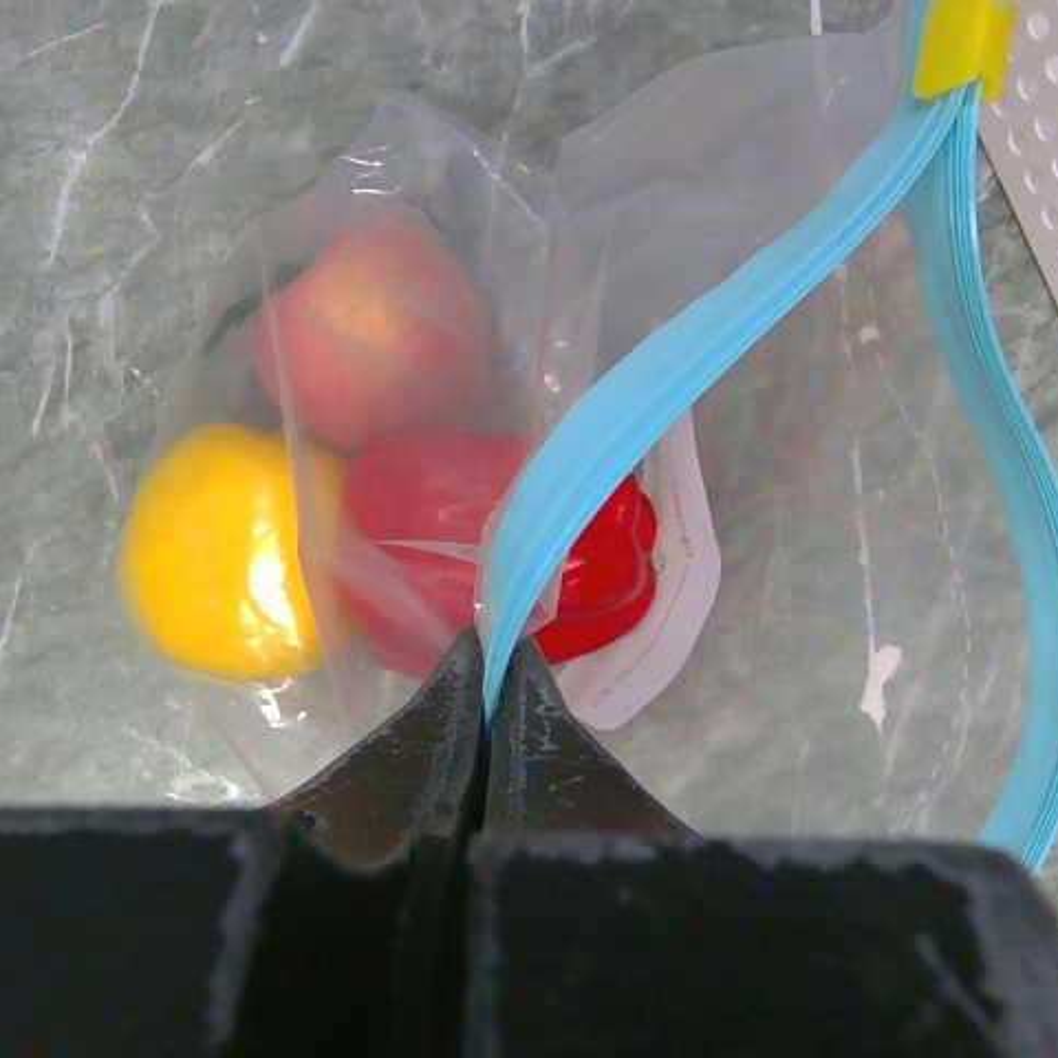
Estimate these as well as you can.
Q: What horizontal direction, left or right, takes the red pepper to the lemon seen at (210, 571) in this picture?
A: left
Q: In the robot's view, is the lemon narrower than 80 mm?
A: yep
